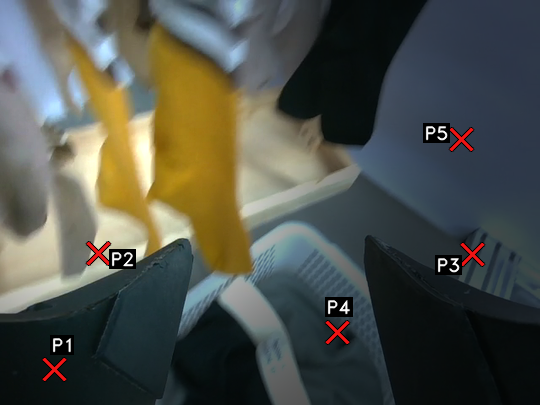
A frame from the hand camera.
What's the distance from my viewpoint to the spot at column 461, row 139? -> 54.6 centimeters
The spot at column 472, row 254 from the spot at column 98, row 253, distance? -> 62.2 centimeters
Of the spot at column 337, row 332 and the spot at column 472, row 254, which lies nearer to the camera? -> the spot at column 337, row 332
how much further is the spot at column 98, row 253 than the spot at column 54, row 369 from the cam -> 39.2 centimeters
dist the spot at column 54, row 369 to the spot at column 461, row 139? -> 61.6 centimeters
